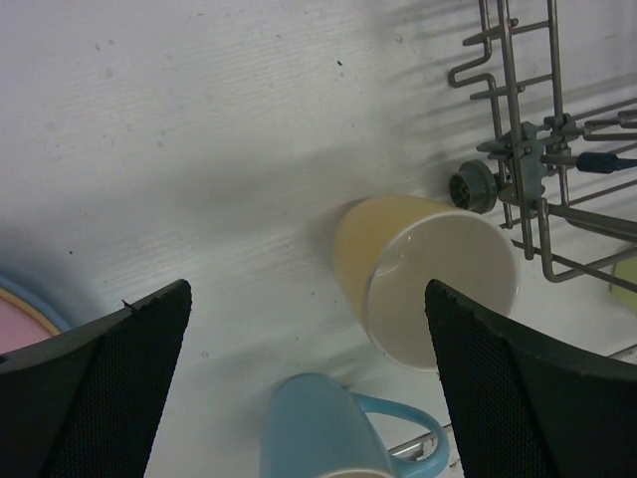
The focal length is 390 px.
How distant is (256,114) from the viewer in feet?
0.773

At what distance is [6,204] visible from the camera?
0.219 meters

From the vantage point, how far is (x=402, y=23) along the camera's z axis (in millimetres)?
239

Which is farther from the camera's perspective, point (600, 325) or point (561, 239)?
point (600, 325)

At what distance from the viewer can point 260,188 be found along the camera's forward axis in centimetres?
24.8

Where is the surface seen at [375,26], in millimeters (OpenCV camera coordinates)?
(31, -132, 236)

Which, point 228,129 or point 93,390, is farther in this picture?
point 228,129

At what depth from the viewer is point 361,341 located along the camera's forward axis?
29.6 centimetres

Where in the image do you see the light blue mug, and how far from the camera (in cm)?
(328, 438), 22.1 cm

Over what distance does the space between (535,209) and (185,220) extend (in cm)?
20.1

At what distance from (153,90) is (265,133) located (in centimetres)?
6.7

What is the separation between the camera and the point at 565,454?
0.067m

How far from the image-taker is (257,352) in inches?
11.00

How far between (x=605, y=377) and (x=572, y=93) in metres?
0.285

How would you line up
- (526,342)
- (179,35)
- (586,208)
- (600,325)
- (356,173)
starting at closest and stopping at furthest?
(526,342)
(179,35)
(356,173)
(586,208)
(600,325)

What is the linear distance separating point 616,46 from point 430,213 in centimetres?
22.5

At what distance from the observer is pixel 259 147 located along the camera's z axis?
0.792ft

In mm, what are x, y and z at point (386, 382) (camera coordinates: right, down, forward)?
(50, 113, 312)

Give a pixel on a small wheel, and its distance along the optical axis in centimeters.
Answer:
(470, 188), 24.3 centimeters
